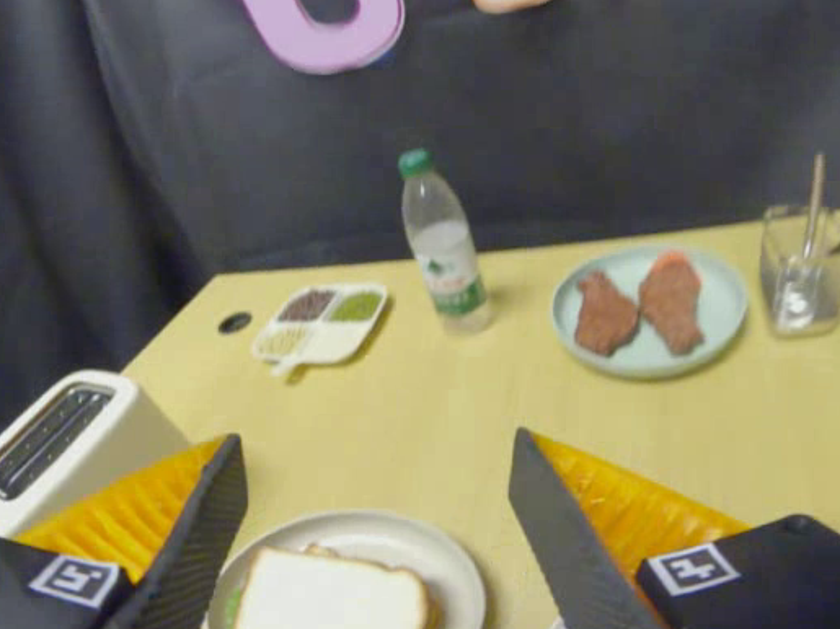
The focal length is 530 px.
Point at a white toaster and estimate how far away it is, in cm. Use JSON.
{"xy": [64, 450], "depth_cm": 32.3}
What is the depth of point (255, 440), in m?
0.503
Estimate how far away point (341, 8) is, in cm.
67.1
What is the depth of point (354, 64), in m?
0.712
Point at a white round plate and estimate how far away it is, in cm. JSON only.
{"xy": [452, 597], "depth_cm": 27.7}
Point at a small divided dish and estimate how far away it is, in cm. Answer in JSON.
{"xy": [320, 321], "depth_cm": 66.5}
